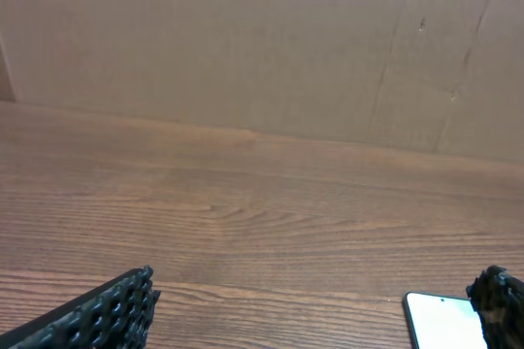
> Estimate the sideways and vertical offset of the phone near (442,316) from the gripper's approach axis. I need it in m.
0.130 right, 0.175 down
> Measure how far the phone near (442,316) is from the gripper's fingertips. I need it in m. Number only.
0.256
